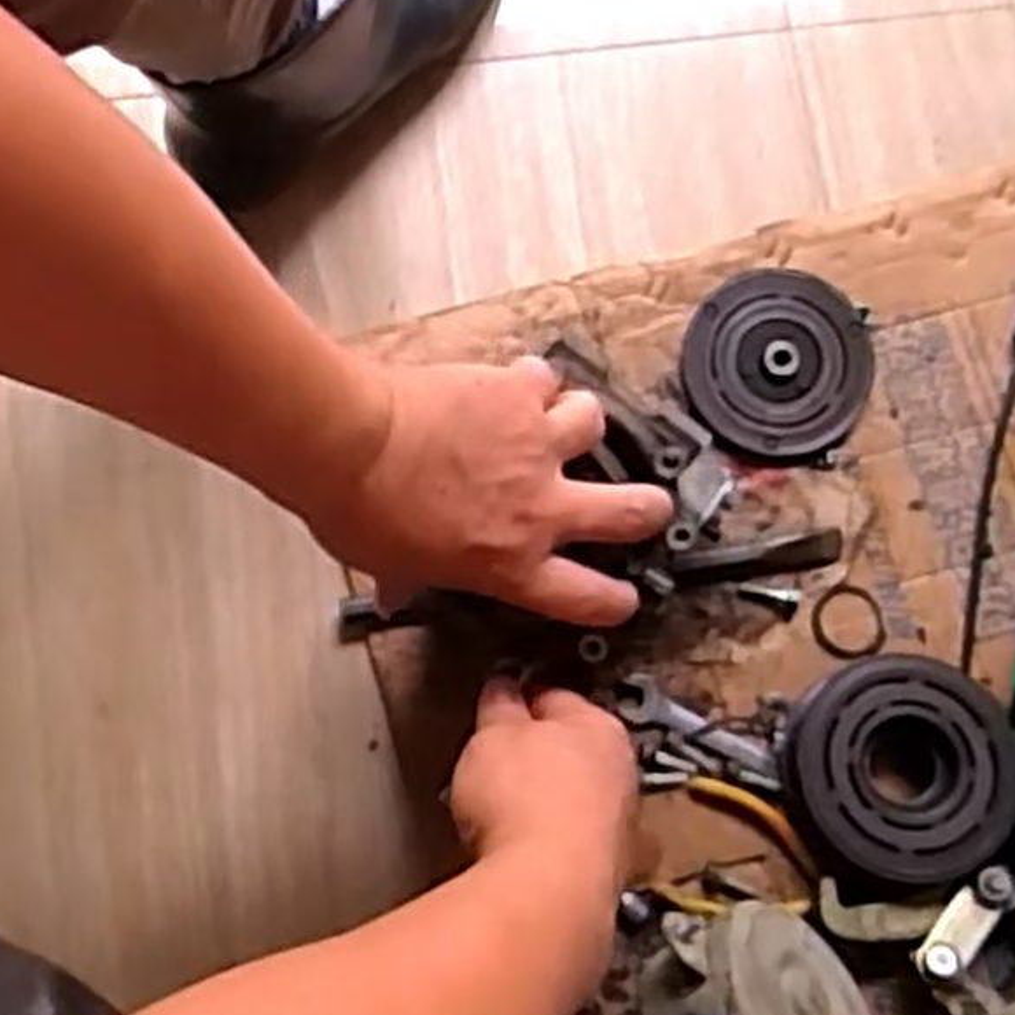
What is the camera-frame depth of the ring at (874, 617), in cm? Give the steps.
Edges: (846, 580), (846, 660)
Physical span across the line of sight: about 4.3 cm
Span in pixels = 660 - 580 = 80 px
Focal length: about 1330 px
Distance from the camera = focal length * physical span / span in pixels = 1330 * 4.3 / 80 = 71.5 cm
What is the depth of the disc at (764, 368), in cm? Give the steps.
Edges: (775, 269), (775, 467)
Physical span across the line of sight: about 11.0 cm
Span in pixels = 467 - 269 = 198 px
Distance from the camera = focal length * physical span / span in pixels = 1330 * 11.0 / 198 = 73.9 cm
